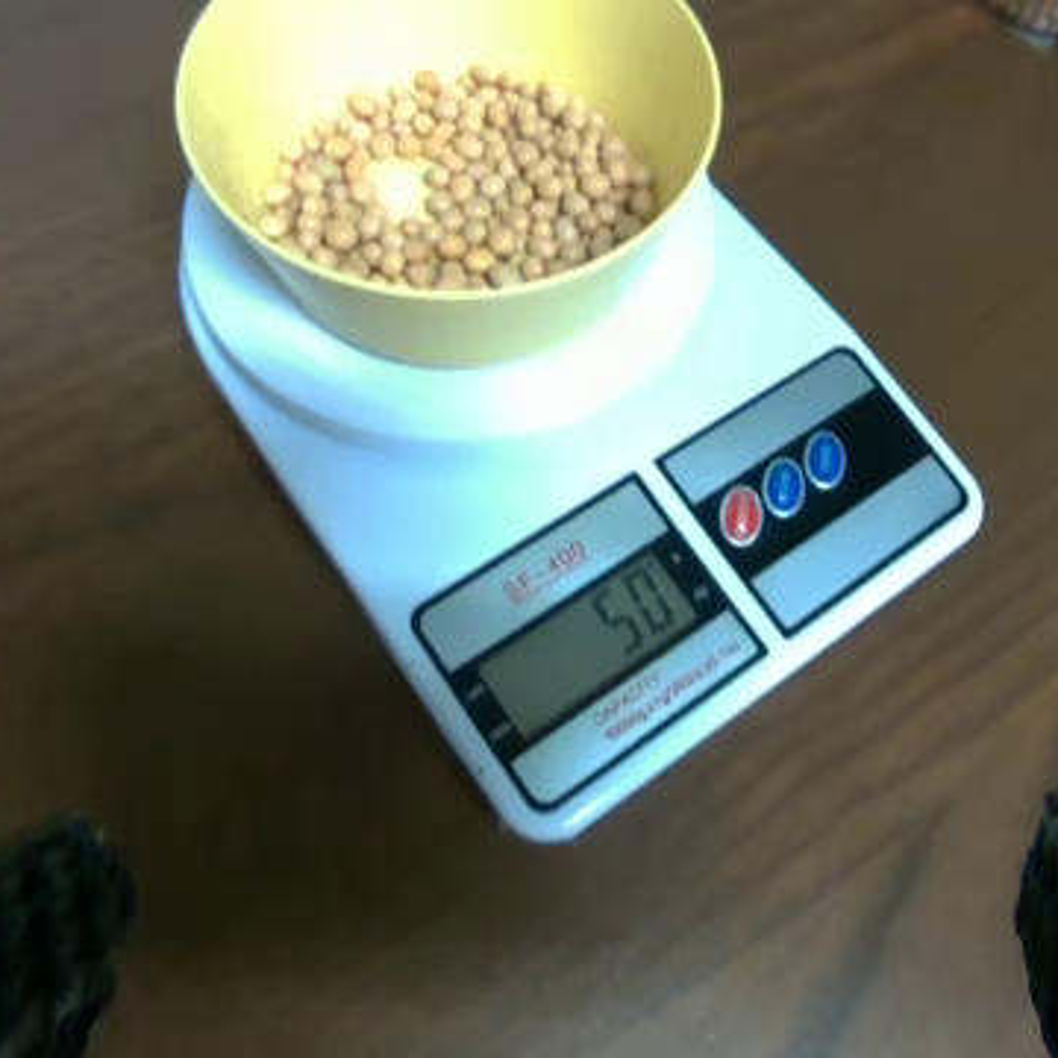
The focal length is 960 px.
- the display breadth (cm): 2.0
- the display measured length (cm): 5.0
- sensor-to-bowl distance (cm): 23.0
